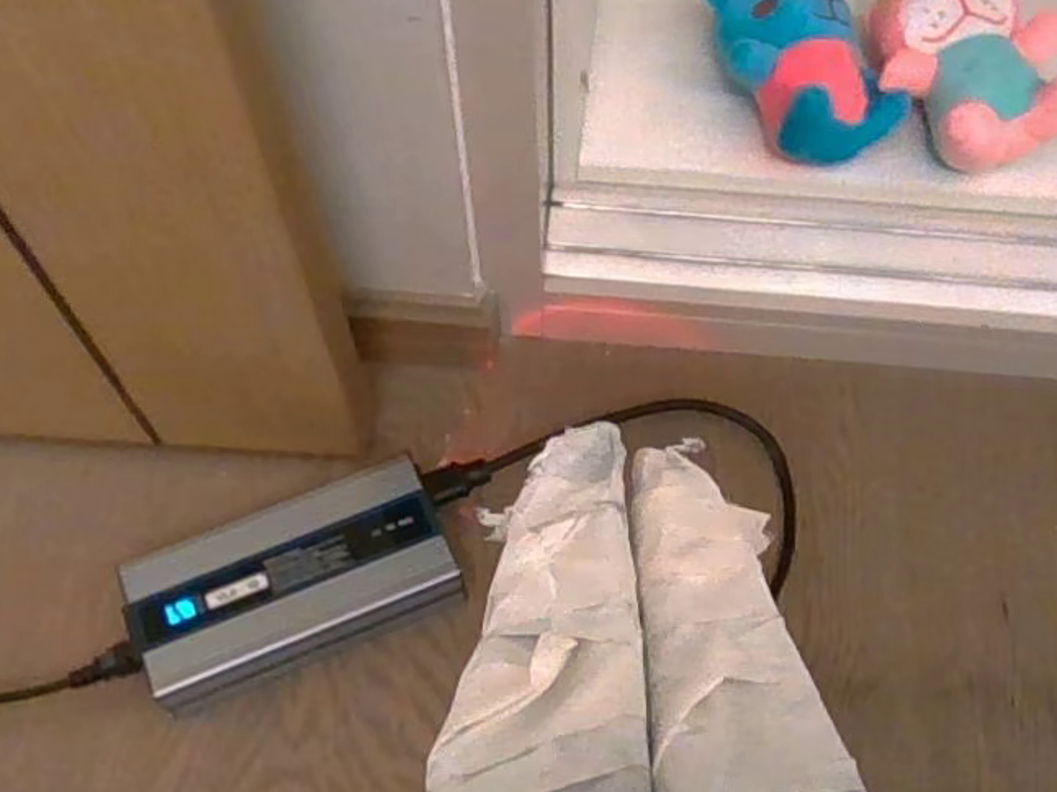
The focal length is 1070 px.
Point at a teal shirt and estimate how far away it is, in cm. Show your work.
Pixel: (980, 71)
Endpoints: (938, 71), (1042, 80)
Apparent size = √((1042 - 938)² + (80 - 71)²) = 104 px
Actual size ≈ 7.5 cm
Distance from the camera = focal length × actual size / apparent size = 1070 × 7.5 / 104 = 77.2 cm
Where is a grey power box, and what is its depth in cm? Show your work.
Pixel: (290, 583)
Endpoints: (136, 645), (437, 520)
Apparent size = √((437 - 136)² + (645 - 520)²) = 326 px
Actual size ≈ 21.7 cm
Distance from the camera = focal length × actual size / apparent size = 1070 × 21.7 / 326 = 71.2 cm
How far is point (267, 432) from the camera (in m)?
0.78
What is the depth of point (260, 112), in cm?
51.5
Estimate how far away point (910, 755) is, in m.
0.71
